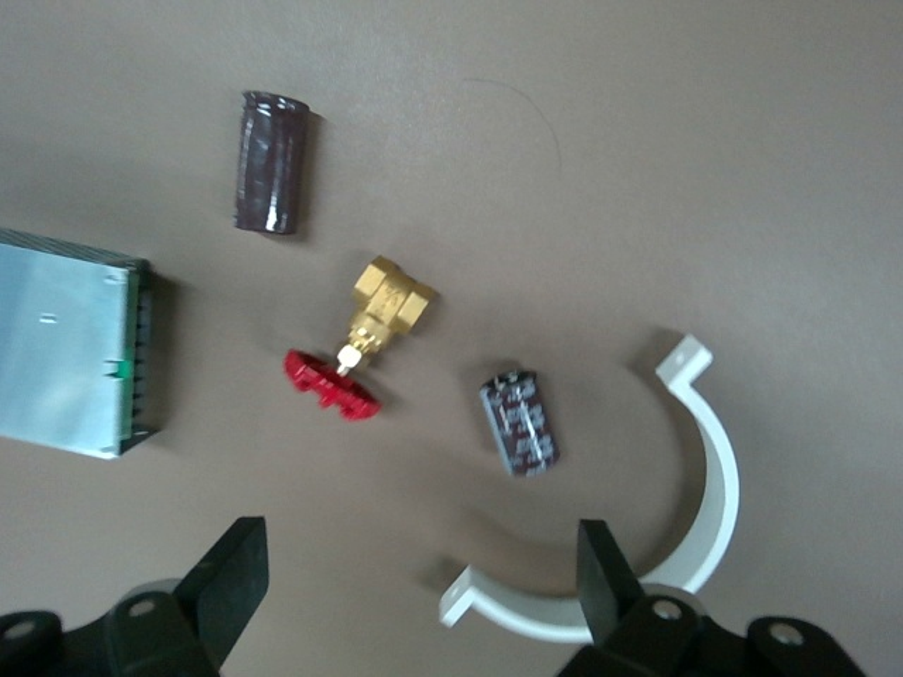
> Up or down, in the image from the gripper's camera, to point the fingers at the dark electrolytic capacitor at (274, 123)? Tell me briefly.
Looks like up.
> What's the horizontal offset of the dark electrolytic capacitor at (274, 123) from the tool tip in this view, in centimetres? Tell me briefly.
Looks like 7.2 centimetres left.
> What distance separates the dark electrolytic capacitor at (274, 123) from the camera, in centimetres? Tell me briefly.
Looks like 24.6 centimetres.
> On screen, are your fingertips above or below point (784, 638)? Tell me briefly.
The fingertips appear above point (784, 638) in the frame.
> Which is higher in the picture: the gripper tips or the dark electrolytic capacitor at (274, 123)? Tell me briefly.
In the picture, the dark electrolytic capacitor at (274, 123) appears higher than the gripper tips.
